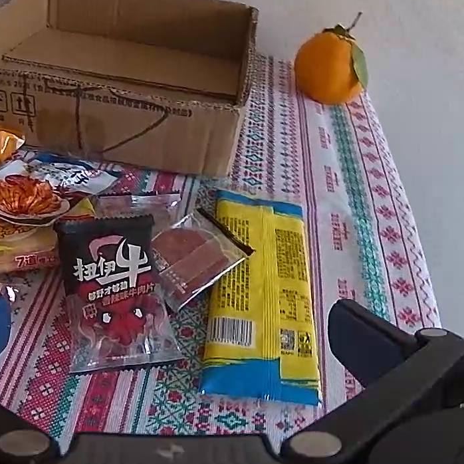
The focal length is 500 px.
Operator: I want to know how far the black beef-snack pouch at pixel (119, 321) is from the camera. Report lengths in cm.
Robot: It's 25.0 centimetres away.
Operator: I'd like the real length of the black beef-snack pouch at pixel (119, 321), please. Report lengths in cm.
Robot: It comes to about 8.5 centimetres.
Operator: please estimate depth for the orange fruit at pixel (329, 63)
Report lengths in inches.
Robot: The depth is 19.9 inches.
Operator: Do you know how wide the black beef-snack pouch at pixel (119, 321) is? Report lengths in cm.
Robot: I'd say 5.0 centimetres.
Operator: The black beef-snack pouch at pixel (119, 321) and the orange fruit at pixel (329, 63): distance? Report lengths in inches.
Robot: 15.0 inches
